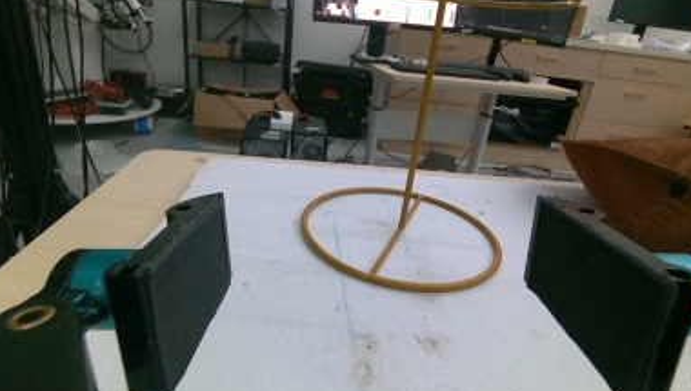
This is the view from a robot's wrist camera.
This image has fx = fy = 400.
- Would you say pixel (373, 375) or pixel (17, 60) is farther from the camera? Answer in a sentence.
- As for pixel (373, 375) and pixel (17, 60), the farther away is pixel (17, 60).
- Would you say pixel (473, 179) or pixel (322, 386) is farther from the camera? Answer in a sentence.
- As for pixel (473, 179) and pixel (322, 386), the farther away is pixel (473, 179).
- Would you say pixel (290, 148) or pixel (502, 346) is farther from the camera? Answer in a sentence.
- As for pixel (290, 148) and pixel (502, 346), the farther away is pixel (290, 148).
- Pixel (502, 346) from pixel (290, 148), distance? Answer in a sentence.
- The Euclidean distance from pixel (502, 346) to pixel (290, 148) measures 1531 millimetres.
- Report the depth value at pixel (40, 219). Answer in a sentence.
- As far as I can tell, pixel (40, 219) is 950 millimetres from the camera.
